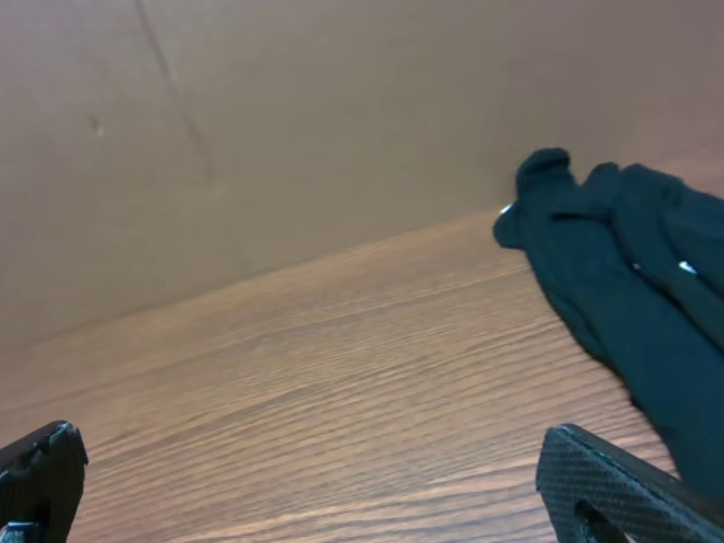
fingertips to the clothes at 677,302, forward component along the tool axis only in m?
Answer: Looks like 0.22 metres.
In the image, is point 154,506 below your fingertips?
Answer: Yes.
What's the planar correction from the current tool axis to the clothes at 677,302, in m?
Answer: Move the gripper 0.25 metres to the right and 0.08 metres down.
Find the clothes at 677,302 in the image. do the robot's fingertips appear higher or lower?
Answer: The robot's fingertips are lower in the image.
